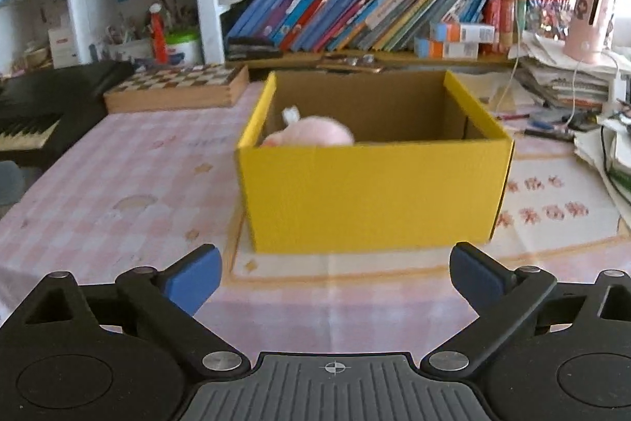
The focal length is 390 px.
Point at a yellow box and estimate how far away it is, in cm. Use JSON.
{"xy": [371, 196], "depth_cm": 33.0}
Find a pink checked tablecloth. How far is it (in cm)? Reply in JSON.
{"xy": [129, 170], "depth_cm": 50.6}
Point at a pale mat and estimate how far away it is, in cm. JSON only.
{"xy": [542, 206], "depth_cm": 41.6}
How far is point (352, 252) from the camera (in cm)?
36.4
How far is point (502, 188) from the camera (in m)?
0.34
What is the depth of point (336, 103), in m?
0.51
